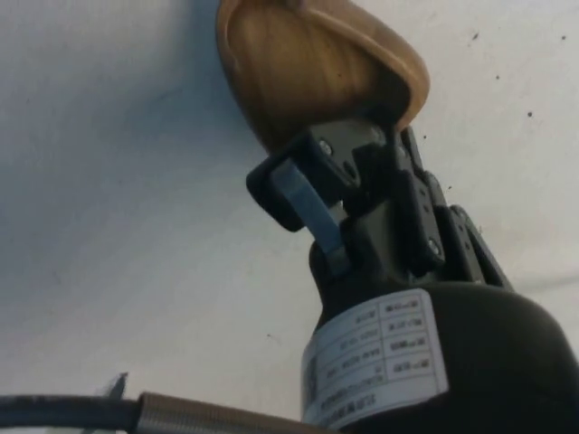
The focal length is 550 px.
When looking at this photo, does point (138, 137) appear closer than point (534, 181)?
Yes

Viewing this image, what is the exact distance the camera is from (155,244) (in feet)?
1.02

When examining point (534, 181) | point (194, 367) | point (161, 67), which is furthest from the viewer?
point (194, 367)

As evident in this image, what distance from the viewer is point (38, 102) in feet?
0.78

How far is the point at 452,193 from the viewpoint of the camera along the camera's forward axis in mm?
344

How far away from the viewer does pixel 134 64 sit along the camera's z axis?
0.24 metres

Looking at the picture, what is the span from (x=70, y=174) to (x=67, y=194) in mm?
13

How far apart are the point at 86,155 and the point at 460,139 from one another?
202 millimetres

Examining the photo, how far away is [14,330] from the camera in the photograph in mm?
326

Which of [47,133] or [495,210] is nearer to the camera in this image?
[47,133]

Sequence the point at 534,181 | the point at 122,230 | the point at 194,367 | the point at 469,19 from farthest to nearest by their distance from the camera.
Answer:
1. the point at 194,367
2. the point at 534,181
3. the point at 122,230
4. the point at 469,19

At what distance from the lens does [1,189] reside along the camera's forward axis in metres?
0.26

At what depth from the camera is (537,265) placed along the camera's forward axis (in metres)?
0.42

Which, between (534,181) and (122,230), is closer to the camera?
(122,230)

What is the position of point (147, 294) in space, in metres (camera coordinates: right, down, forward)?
(-0.087, 0.041, 0.335)

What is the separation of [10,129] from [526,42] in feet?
0.82

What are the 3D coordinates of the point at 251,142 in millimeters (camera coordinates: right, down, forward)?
(-20, -43, 280)

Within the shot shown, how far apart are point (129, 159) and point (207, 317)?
0.14 metres

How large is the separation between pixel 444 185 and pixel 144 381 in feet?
0.81

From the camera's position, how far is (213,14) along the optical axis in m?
0.23

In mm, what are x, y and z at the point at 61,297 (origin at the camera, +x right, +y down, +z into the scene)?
(-132, 41, 318)

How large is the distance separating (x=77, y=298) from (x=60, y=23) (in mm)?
163

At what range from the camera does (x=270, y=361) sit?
0.42 m
